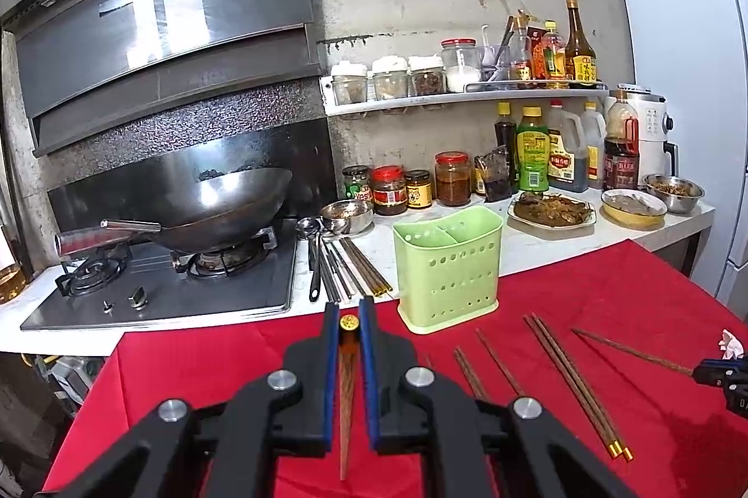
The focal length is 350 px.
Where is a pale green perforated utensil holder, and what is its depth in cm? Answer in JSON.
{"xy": [447, 259], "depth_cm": 41.4}
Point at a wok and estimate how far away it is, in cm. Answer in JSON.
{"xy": [228, 216], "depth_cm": 57.2}
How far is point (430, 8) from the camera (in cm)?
75.5
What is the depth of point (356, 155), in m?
0.89
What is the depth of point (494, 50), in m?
0.72
